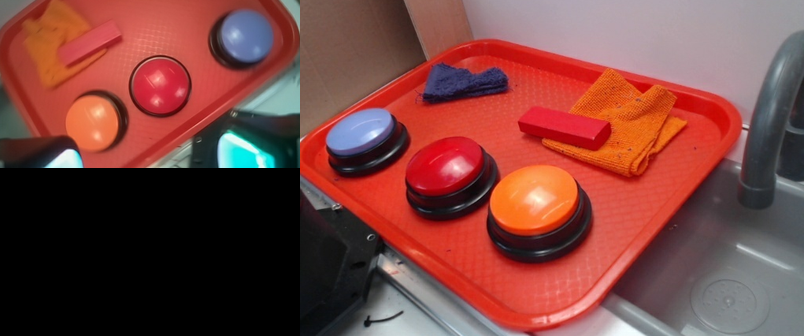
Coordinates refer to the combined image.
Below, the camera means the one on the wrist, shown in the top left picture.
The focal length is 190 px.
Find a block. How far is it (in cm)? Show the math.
Location: (90, 42)
Edges: (60, 58), (118, 29)
Size in the image = √((118 - 60)² + (58 - 29)²) = 65 px
Real size ≈ 9.6 cm
Distance from the camera = focal length × real size / size in the image = 190 × 9.6 / 65 = 28.1 cm
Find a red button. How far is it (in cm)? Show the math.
Location: (160, 85)
Edges: (130, 87), (190, 87)
Size in the image = 190 - 130 = 60 px
Real size ≈ 8.2 cm
Distance from the camera = focal length × real size / size in the image = 190 × 8.2 / 60 = 26.0 cm
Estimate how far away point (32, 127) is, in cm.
27.2
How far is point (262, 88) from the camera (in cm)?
27.3
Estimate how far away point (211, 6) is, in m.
0.29
